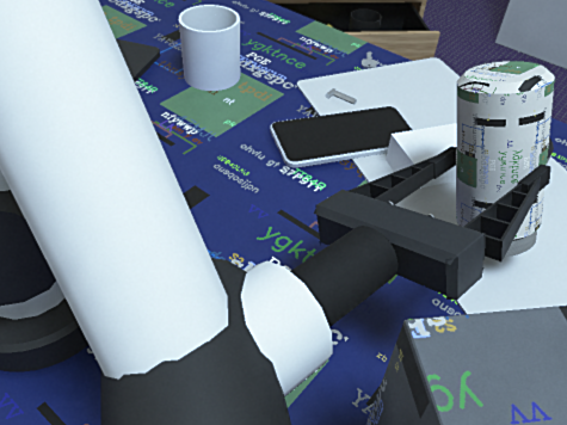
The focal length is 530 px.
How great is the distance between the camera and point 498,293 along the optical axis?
466 mm

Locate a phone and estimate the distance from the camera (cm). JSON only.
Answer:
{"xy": [337, 135], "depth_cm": 60.2}

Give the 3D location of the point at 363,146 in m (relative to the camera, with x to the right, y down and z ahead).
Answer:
(0.088, -0.073, 0.590)

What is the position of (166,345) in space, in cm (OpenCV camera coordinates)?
(-5.2, 5.9, 23.6)

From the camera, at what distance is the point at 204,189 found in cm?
54.5

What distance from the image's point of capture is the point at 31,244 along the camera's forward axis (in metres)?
0.32

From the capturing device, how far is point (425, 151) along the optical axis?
545 mm

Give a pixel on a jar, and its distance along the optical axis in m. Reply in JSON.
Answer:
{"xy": [501, 139], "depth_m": 0.401}

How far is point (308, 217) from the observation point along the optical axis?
1.718ft

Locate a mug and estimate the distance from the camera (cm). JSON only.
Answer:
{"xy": [210, 48], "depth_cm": 63.2}

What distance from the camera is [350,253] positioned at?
12.82 inches

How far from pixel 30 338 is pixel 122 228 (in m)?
0.20

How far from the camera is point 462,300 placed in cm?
45.9

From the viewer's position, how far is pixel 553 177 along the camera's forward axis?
22.85 inches
